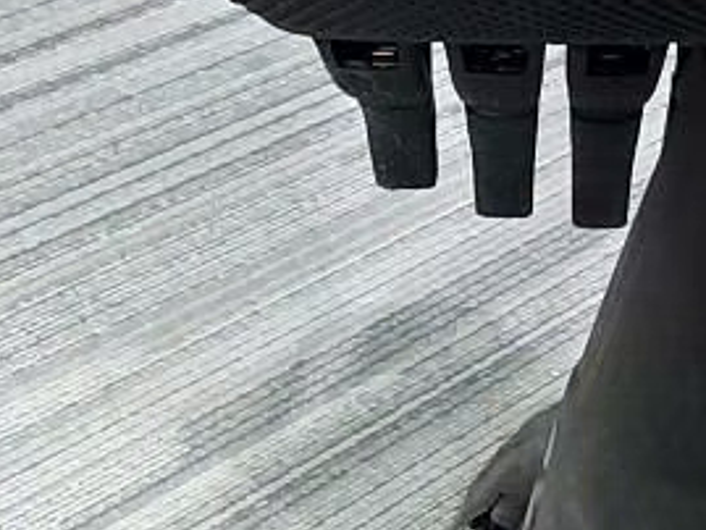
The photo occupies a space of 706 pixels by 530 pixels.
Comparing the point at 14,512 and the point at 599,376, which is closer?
the point at 599,376

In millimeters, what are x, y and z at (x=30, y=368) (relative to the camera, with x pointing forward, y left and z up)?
(559, 184, -59)

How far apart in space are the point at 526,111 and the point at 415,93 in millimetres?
25

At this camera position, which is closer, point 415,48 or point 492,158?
point 415,48

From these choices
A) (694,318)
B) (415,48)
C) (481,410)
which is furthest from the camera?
(481,410)

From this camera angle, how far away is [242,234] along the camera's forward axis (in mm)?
570

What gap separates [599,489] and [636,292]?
0.77 inches

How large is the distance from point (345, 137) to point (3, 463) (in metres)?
0.277

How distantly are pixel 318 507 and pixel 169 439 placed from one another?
9.9cm

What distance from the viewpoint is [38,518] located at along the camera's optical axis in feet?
1.783

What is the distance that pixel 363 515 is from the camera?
0.533 m

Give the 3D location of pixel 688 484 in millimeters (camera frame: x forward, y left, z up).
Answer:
(61, -26, -18)

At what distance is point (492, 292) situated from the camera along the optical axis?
556 mm

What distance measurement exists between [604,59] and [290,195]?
18.29 inches

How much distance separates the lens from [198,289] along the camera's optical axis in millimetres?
564

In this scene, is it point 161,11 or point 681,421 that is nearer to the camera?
point 681,421

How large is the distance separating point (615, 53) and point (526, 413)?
454 millimetres

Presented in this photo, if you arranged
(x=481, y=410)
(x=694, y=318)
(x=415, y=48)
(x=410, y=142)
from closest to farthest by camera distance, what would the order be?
(x=694, y=318)
(x=415, y=48)
(x=410, y=142)
(x=481, y=410)

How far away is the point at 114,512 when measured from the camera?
0.541 metres

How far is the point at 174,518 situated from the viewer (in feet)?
1.769

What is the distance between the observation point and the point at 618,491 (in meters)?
0.068

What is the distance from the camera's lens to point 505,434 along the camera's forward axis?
21.17 inches

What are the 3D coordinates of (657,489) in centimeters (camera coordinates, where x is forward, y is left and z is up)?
(6.4, -2.5, -1.9)
